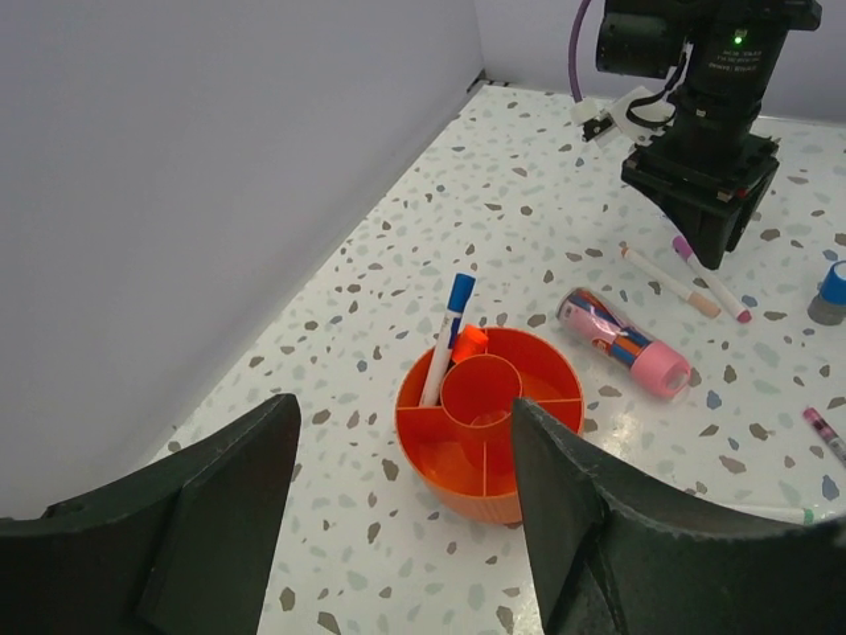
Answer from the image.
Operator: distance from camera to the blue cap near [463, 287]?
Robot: roughly 42.6 centimeters
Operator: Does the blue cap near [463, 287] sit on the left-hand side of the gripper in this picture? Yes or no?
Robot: no
